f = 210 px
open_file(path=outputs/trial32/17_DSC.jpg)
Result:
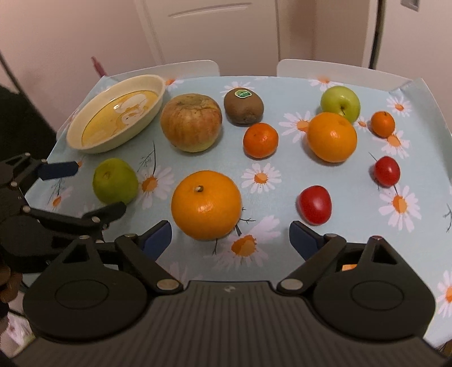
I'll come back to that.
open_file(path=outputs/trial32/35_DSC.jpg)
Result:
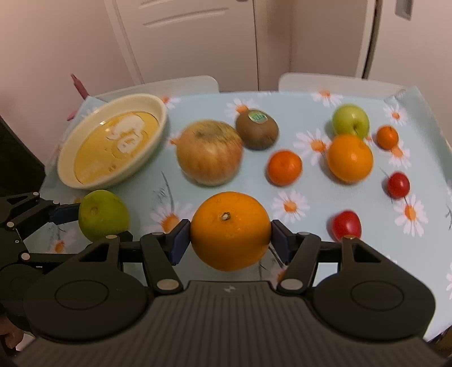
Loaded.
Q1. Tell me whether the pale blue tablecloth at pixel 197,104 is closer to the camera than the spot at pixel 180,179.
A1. No.

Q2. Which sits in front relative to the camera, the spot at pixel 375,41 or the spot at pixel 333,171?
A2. The spot at pixel 333,171.

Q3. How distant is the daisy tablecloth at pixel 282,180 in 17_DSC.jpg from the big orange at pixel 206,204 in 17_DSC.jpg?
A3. 94 millimetres.

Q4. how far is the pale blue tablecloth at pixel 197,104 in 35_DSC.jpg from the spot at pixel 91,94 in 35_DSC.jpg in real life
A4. 896 millimetres.

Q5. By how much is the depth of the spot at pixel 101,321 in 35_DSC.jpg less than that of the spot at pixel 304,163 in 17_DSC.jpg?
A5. 190 millimetres.

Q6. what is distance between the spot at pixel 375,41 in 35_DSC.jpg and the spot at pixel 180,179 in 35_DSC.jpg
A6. 451 millimetres.

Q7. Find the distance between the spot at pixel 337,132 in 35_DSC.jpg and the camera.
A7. 249 millimetres.

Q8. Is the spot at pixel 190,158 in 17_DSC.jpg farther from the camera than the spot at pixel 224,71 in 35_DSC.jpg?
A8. No.

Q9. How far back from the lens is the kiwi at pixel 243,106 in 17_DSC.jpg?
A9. 251 millimetres.

